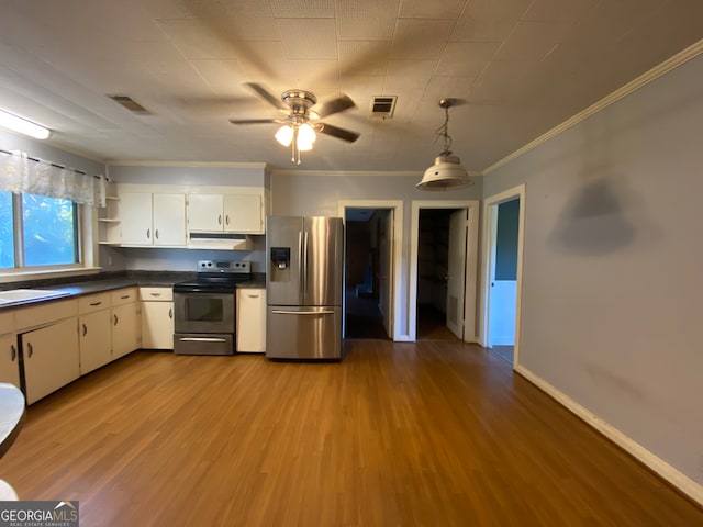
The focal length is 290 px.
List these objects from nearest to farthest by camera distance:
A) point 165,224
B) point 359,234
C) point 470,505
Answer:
1. point 470,505
2. point 165,224
3. point 359,234

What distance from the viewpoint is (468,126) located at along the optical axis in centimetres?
259

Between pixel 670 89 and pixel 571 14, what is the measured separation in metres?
0.90

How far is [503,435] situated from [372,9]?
273 cm

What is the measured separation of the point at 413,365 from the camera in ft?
11.1

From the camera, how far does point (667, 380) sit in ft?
5.67

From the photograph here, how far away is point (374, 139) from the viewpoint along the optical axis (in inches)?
115

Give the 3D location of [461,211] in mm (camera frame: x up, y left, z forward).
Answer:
(755, -1598, 4266)

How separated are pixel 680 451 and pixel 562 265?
139cm

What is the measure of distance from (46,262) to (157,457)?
2781 millimetres

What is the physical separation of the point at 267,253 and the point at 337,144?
56.4 inches

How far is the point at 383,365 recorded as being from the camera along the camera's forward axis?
3.39 meters

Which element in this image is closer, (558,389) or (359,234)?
(558,389)

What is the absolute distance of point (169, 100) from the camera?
2.23 metres

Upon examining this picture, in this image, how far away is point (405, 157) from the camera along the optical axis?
3.46m

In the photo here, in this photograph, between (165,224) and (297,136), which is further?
(165,224)

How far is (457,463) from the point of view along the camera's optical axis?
72.4 inches

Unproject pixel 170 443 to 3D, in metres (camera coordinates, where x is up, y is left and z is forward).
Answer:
(-1.21, 1.22, 1.99)

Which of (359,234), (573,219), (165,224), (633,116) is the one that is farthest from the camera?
(359,234)

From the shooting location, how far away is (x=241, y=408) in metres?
2.42

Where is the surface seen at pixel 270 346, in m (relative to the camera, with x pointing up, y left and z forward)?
(-0.97, 0.94, 3.44)

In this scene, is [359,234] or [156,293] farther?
[359,234]

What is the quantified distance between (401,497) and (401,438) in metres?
0.50
